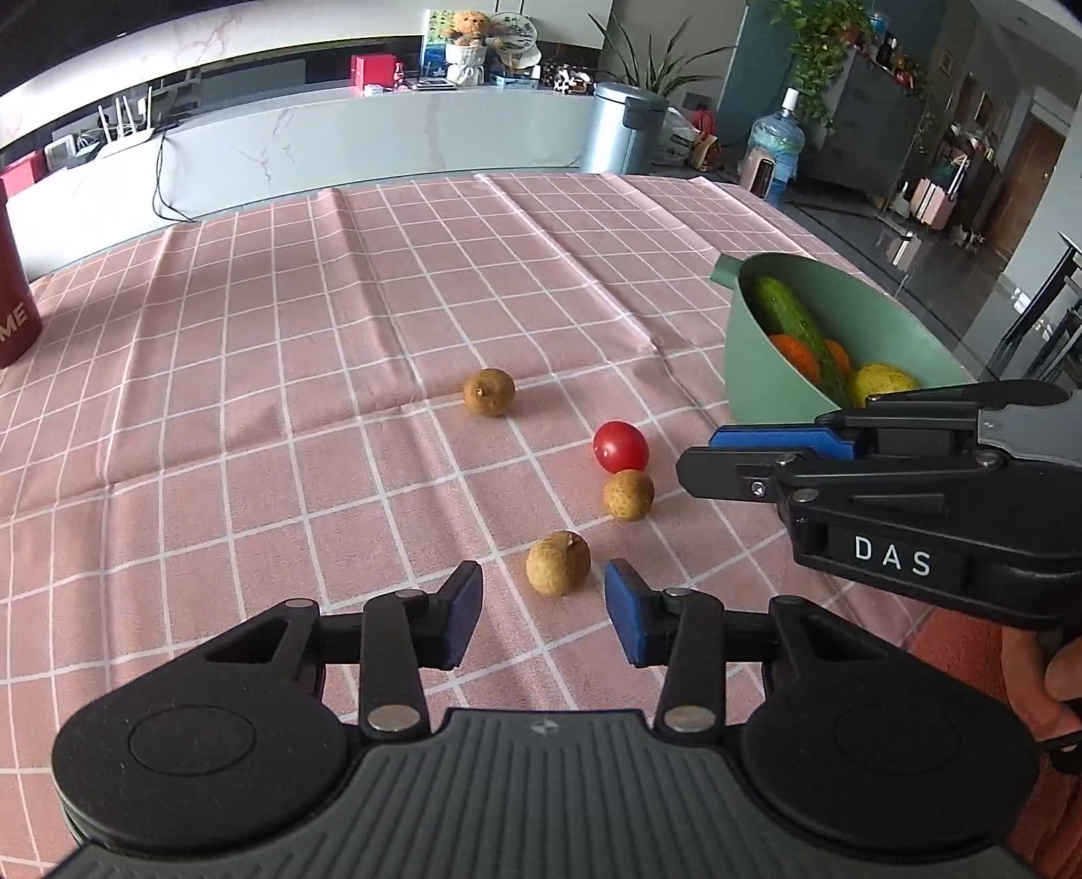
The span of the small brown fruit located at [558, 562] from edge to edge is 2.7 centimetres.
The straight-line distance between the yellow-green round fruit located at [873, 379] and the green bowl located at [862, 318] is 7.3 centimetres.
